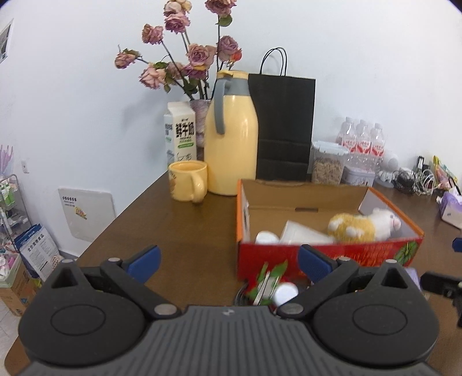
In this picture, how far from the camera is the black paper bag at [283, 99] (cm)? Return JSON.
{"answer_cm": 58.2}

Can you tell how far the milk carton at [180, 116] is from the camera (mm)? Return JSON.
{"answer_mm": 568}

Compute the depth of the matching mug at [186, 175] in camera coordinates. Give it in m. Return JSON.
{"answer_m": 0.489}

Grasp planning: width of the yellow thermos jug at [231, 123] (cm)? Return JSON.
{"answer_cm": 13.2}

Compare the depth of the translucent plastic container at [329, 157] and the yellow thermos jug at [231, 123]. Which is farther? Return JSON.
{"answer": "translucent plastic container"}

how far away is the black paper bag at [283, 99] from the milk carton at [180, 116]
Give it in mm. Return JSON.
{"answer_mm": 303}

